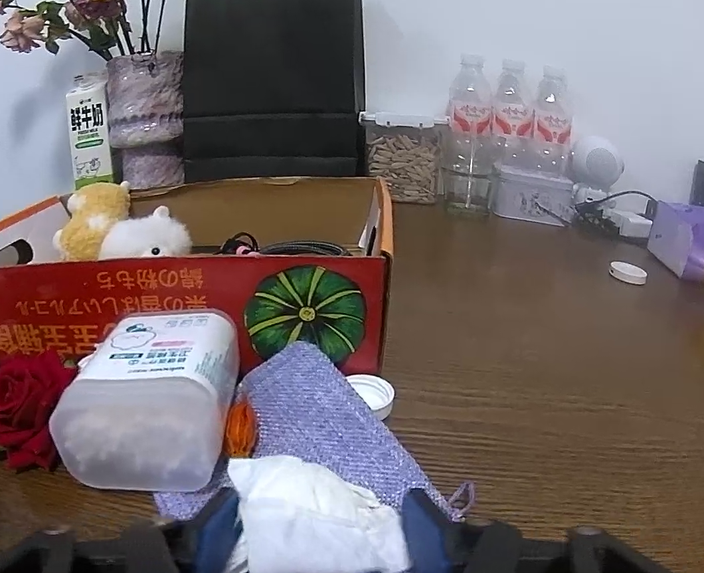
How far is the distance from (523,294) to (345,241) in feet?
0.550

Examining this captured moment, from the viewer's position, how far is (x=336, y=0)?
58.6 cm

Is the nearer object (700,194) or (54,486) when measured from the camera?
(54,486)

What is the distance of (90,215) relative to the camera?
384mm

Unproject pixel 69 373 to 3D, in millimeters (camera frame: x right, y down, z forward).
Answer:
(-133, 36, 203)

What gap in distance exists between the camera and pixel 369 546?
13.0cm

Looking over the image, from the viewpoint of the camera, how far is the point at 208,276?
23.2cm

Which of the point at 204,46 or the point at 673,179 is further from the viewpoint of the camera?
the point at 673,179

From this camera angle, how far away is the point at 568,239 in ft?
1.855

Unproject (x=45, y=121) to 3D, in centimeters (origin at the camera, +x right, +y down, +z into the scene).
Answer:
(-59.4, -36.0, 81.4)

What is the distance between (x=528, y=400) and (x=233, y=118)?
582 millimetres

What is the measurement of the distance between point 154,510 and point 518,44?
768mm

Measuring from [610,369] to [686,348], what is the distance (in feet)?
0.323

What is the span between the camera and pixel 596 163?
0.659 metres

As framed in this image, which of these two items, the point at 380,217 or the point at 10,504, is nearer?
the point at 10,504

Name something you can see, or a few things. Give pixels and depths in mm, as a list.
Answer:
- purple packet (697, 241): 459 mm
- crumpled white tissue (322, 527): 130 mm
- white plastic jar (156, 394): 171 mm
- red cardboard box (163, 294): 236 mm
- purple cloth bag (322, 434): 190 mm

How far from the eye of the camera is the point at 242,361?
25.1cm

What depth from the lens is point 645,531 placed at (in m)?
0.161
